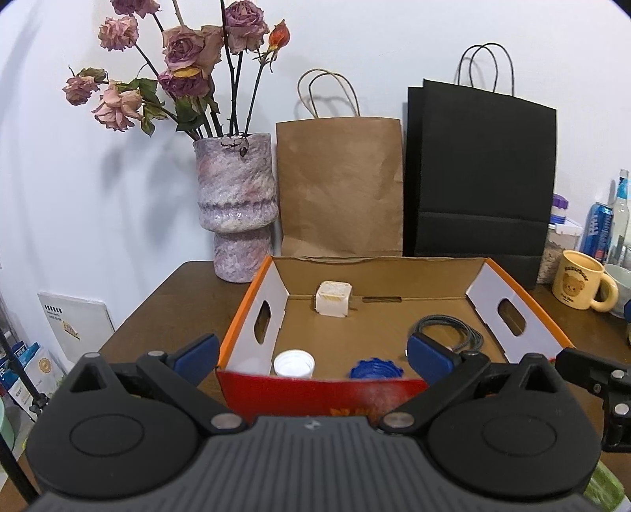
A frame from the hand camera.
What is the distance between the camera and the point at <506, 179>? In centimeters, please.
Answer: about 37.0 cm
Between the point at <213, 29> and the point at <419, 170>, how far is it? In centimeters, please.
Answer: about 34.1 cm
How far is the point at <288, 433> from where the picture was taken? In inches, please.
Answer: about 2.1 in
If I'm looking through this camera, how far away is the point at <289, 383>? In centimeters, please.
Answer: about 20.0 cm
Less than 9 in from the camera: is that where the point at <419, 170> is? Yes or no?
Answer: no
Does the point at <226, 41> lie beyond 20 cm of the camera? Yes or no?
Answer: yes
